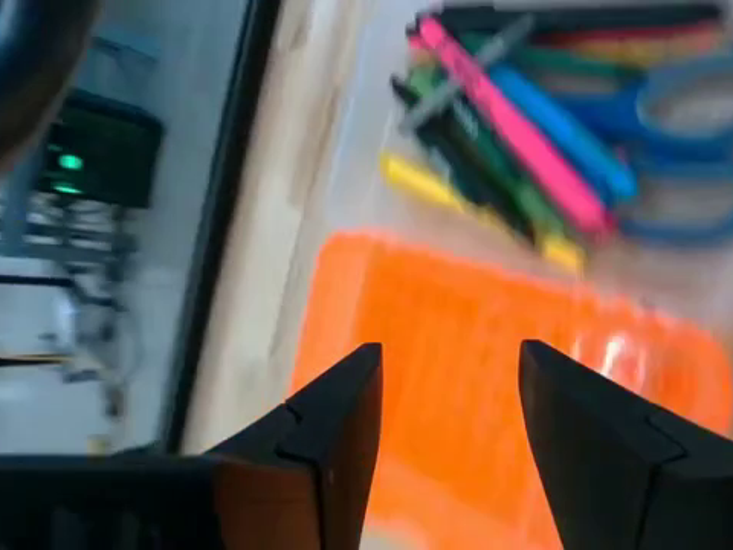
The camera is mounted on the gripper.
Estimate the distance that separates the surface at (377, 292) and the blue-handled scissors near (687, 138). Answer in cm. Format: JSON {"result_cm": 17.9}
Estimate the distance that separates the surface at (98, 135) and the surface at (533, 427). Answer in cm. Format: JSON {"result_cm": 282.4}
Estimate the distance that separates the surface at (17, 179) and the surface at (63, 417). Answer in cm. Format: JSON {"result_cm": 152.8}
Estimate the distance that separates the surface at (377, 236) and the surface at (556, 170). Answer in cm. Format: JSON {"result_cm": 9.7}
Estimate the distance between the camera and the blue-handled scissors near (687, 138). Answer in cm. Format: JSON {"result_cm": 17.6}
Checking: how far is the surface at (63, 417) from my camera right now in cm? Format: JSON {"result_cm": 316.5}
